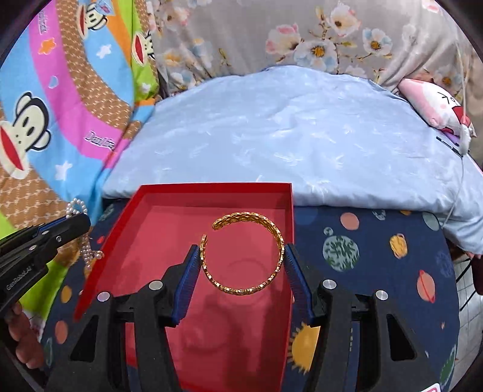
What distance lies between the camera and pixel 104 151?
0.370m

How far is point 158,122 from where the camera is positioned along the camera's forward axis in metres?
0.527

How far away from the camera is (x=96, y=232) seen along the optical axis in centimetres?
29.2

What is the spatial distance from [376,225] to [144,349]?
0.295 metres

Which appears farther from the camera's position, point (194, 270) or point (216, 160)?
point (216, 160)

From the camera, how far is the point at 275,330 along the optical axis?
0.514ft

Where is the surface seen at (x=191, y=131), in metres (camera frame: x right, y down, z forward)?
(-0.126, -0.175, 0.421)

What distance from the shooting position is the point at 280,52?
677 mm

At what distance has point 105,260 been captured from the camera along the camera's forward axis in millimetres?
201

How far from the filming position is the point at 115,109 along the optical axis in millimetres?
441

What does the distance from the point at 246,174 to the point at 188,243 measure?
0.436 ft

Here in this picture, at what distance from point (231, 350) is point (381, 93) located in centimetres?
106.1

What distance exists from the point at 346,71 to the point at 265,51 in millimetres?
419

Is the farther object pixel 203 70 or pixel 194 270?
pixel 203 70

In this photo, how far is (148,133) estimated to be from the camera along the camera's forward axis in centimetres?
47.0

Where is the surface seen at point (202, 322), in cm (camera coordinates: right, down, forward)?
(-4.3, 13.1, 17.1)

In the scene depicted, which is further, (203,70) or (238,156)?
(203,70)
